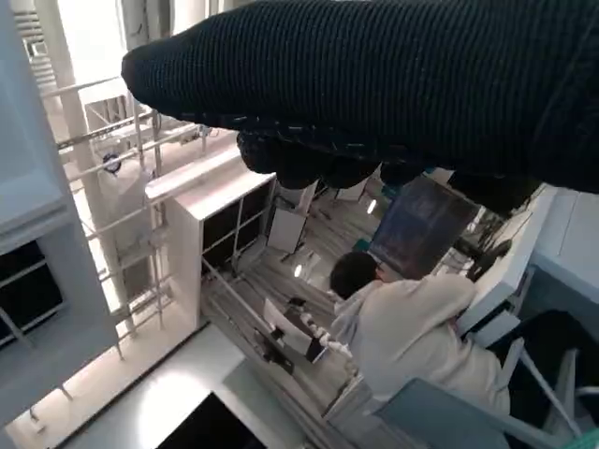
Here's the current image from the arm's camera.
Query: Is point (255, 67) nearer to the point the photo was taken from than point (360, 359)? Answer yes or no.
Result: yes
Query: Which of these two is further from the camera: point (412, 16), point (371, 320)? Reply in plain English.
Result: Between point (412, 16) and point (371, 320), the object deeper in the scene is point (371, 320).
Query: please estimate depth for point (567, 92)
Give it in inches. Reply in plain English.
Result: Point (567, 92) sits 1.9 in from the camera.
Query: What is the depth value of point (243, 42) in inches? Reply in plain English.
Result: Seen from the camera, point (243, 42) lies at a depth of 2.6 in.
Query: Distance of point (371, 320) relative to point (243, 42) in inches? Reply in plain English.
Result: The direct distance between point (243, 42) and point (371, 320) works out to 43.0 in.
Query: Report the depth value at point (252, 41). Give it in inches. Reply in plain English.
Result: Point (252, 41) appears at a camera distance of 2.6 in.
